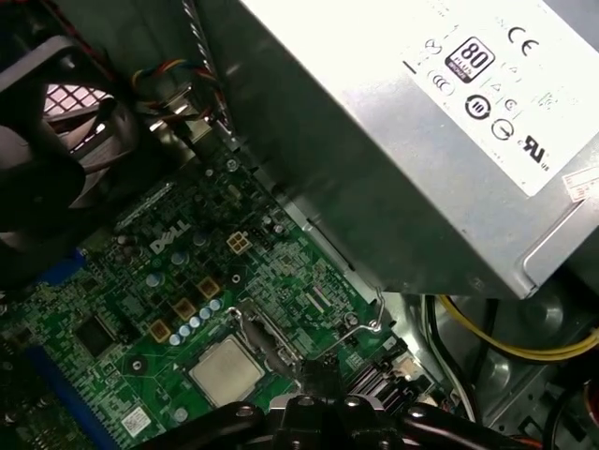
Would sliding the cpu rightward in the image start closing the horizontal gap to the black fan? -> No.
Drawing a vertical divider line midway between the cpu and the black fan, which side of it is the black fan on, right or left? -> Left.
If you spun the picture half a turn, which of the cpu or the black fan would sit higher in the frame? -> The cpu.
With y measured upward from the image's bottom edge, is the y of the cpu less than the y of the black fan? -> Yes.
